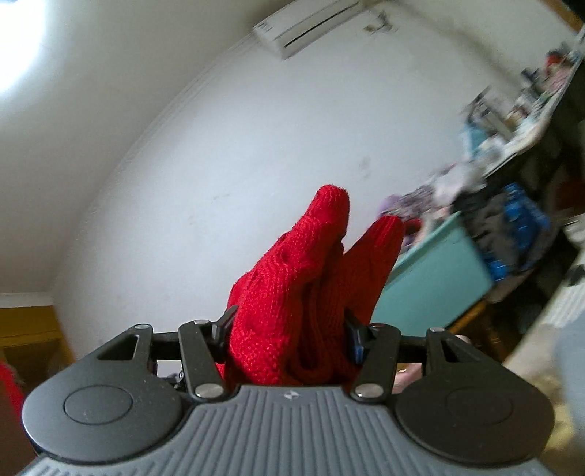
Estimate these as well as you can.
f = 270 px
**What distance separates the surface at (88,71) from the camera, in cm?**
Approx. 102 centimetres

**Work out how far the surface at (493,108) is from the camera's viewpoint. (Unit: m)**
Approx. 1.02 metres

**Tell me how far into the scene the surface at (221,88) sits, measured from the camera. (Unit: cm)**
Approx. 159 centimetres

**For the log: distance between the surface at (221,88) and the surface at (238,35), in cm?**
Approx. 45 centimetres

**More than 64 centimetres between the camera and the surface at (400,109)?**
Yep

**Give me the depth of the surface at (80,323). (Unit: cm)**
Approx. 184 centimetres

